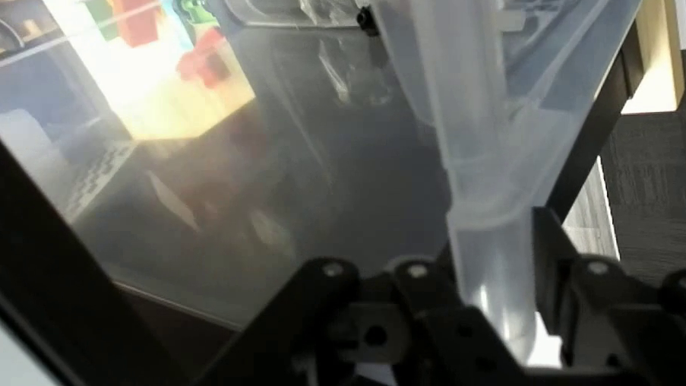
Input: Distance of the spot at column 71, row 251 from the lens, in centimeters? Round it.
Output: About 12 cm from the camera.
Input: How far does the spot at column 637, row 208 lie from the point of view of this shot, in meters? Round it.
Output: Maybe 1.45 m.
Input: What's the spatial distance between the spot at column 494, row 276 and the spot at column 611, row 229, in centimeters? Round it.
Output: Looks like 159 cm.
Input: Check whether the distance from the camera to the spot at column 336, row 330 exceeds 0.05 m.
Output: yes
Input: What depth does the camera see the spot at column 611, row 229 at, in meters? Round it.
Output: Roughly 1.55 m.
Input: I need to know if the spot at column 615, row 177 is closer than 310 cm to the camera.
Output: yes
